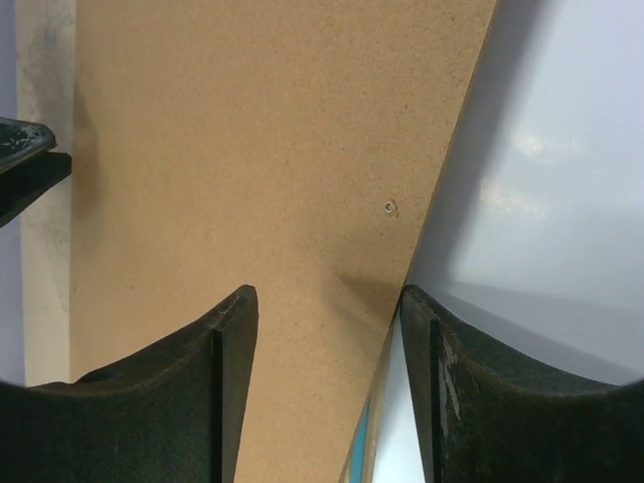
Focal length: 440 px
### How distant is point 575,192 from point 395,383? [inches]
3.9in

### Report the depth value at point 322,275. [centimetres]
Maybe 17.2cm.

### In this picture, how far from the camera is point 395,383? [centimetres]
It's about 17.9cm away.

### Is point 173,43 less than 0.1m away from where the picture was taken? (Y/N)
N

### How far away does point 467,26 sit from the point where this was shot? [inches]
About 5.1in.

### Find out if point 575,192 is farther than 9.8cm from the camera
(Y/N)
Y

